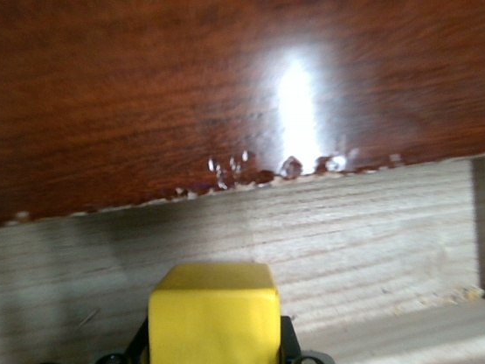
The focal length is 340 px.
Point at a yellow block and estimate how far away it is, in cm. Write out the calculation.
Location: (212, 312)
Edge pixels: (149, 340), (280, 339)
Size in pixels = √((280 − 149)² + (340 − 339)²) = 131 px
True size ≈ 4.9 cm
Depth = focal length × true size ÷ size in pixels = 340 × 4.9 ÷ 131 = 12.7 cm
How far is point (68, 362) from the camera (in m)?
0.178
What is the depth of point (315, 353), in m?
0.121
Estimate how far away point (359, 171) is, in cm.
9.9
